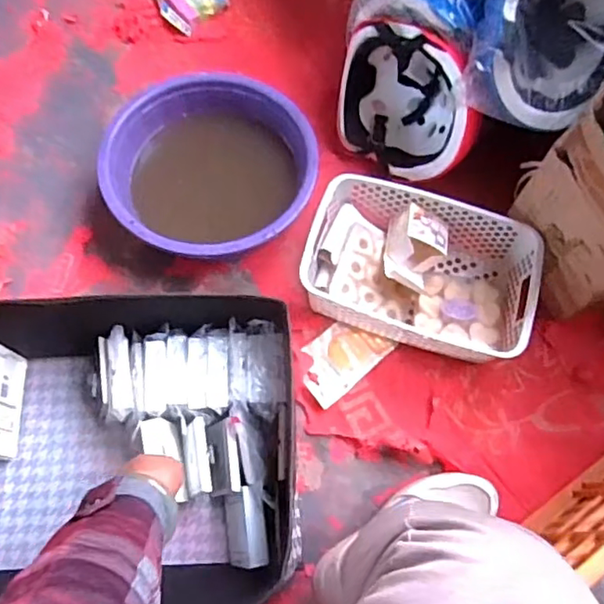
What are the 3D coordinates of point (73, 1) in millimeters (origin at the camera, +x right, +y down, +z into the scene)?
(-409, -538, 1044)

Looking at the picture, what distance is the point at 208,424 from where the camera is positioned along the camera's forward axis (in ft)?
2.272

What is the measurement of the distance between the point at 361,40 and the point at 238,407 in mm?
533

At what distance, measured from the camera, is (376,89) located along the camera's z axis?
92.8cm

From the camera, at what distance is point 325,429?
76.2 centimetres

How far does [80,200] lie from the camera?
89.7 centimetres

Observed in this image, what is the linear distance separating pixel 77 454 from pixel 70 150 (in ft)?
1.576

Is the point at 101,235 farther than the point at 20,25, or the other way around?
the point at 20,25

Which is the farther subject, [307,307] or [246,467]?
[307,307]

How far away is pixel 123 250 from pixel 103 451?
0.290 meters

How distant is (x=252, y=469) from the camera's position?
659 mm

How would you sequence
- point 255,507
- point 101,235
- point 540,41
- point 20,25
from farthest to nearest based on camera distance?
point 20,25 → point 101,235 → point 540,41 → point 255,507

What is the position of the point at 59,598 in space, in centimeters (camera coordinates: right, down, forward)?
(-13.9, 16.9, 33.1)

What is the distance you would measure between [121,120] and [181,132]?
0.387 feet

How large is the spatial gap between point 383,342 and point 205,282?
0.889 feet

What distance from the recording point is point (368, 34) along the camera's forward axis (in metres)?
0.808

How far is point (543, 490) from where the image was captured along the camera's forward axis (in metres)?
0.758

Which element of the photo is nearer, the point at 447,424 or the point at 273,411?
the point at 273,411

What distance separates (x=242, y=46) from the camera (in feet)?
3.382

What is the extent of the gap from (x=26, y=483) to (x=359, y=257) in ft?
1.735

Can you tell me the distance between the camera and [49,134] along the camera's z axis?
37.18 inches

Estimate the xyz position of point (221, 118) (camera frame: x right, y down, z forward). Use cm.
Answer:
(-12.7, -28.7, 91.2)

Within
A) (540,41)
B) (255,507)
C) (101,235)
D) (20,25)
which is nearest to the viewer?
(255,507)
